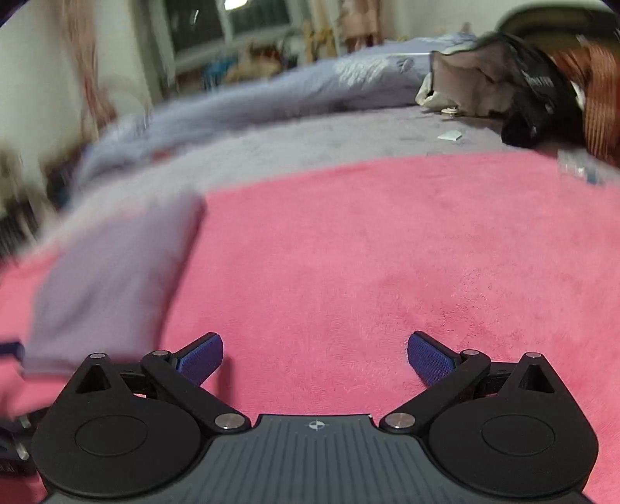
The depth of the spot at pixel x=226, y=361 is 15.0 centimetres.
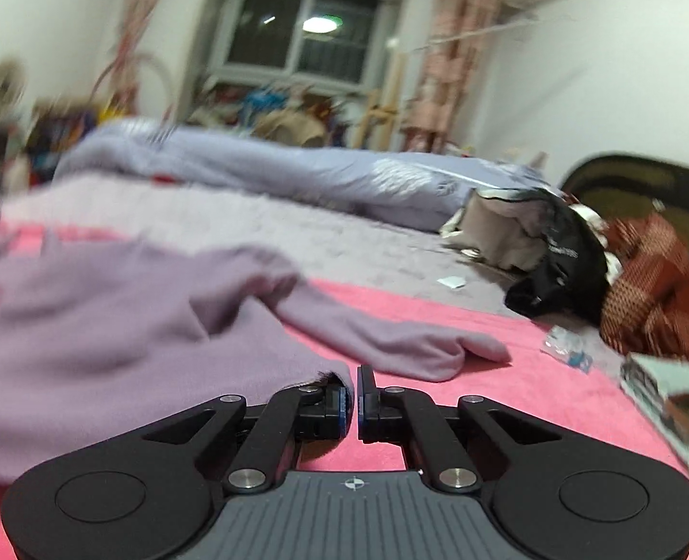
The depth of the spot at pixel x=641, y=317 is 52.5 centimetres.
